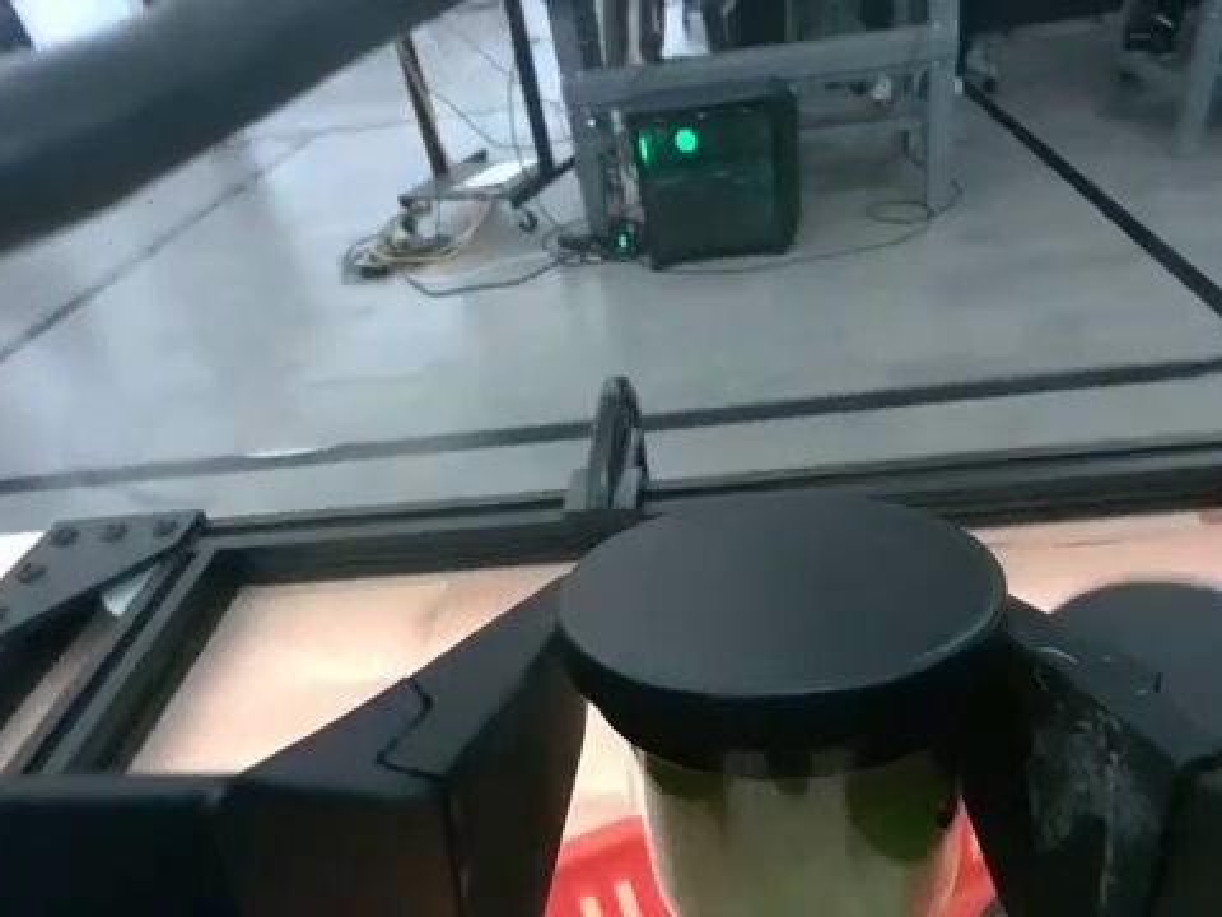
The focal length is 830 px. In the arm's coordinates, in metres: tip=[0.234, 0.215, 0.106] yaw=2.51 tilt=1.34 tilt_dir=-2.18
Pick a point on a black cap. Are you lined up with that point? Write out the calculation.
Black cap: at (775, 620)
Going straight down, the gripper lands at: (763, 610)
Error right in the picture ≈ 0.001 m
Error up in the picture ≈ -0.019 m
Picture right, in the arm's axes = (cos(yaw), sin(yaw)) = (cos(2.51), sin(2.51)) = (-0.807, 0.590)
Picture up, in the arm's axes = (-sin(yaw), cos(yaw)) = (-0.590, -0.807)
Move = error right · picture right + error up · picture up = 0.001 · (-0.807, 0.590) + (-0.019) · (-0.590, -0.807) = (0.010, 0.016) m
Goal = tip + move = (0.234, 0.215) + (0.010, 0.016) = (0.244, 0.231) m
Length of the move = √(0.010² + 0.016²) = 0.019 m
Lined up (within 0.02 m)? 0.019 < 0.02, so yes
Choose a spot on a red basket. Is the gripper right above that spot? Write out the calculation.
Red basket: at (607, 874)
Going straight down, the gripper lands at: (763, 610)
Error right in the picture ≈ -0.038 m
Error up in the picture ≈ 0.029 m (measured in the arm's xy plane; from this camera angle, the point appears below the landing spot)
Picture right, in the arm's axes = (cos(yaw), sin(yaw)) = (cos(2.51), sin(2.51)) = (-0.807, 0.590)
Picture up, in the arm's axes = (-sin(yaw), cos(yaw)) = (-0.590, -0.807)
Move = error right · picture right + error up · picture up = -0.038 · (-0.807, 0.590) + 0.029 · (-0.590, -0.807) = (0.014, -0.046) m
Goal = tip + move = (0.234, 0.215) + (0.014, -0.046) = (0.248, 0.169) m
Length of the move = √(0.014² + (-0.046)²) = 0.048 m
Lined up (within 0.02 m)? 0.048 ≥ 0.02, so no
